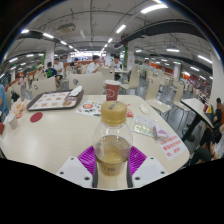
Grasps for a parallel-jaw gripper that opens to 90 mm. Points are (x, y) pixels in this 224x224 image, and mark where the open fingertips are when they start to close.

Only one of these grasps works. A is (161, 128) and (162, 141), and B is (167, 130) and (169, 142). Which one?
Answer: A

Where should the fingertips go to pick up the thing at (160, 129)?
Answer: [[153, 136], [169, 135]]

